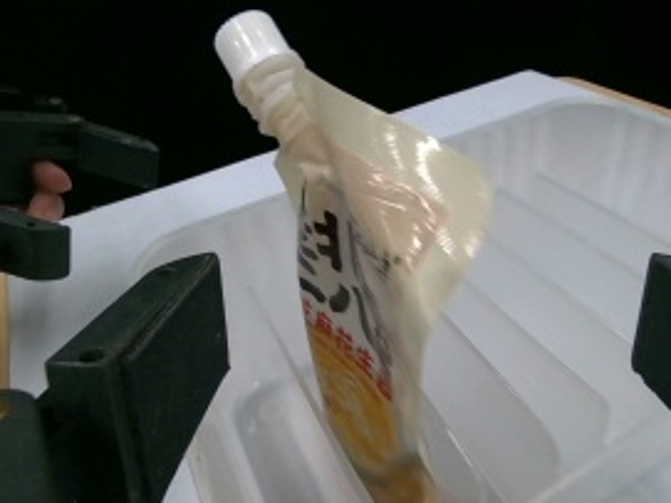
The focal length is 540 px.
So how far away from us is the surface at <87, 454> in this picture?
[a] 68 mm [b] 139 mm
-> a
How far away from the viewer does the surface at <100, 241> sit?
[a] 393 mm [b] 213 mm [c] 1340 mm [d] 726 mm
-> a
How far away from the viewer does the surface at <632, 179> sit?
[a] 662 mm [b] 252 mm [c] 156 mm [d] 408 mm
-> b
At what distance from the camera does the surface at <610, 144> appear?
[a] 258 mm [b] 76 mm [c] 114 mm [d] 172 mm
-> a
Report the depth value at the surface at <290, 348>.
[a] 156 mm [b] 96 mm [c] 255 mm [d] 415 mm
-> c
